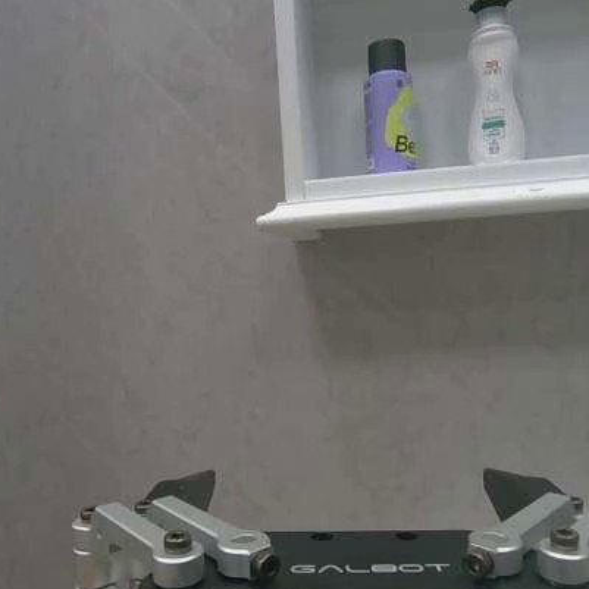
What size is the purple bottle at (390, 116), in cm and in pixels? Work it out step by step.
Actual size ≈ 11.1 cm
Edge pixels: (386, 40), (393, 171)
Size in pixels = √((393 − 386)² + (171 − 40)²) = 131 px
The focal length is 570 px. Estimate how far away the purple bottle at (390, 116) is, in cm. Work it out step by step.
Distance = focal length × actual size ÷ size in pixels = 570 × 11.1 ÷ 131 = 48.3 cm
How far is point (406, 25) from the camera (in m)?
0.537
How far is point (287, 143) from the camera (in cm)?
48.7
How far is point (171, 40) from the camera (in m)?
0.580
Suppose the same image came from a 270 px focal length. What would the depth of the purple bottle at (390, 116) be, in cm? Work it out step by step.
Distance = focal length × actual size ÷ size in pixels = 270 × 11.1 ÷ 131 = 22.9 cm
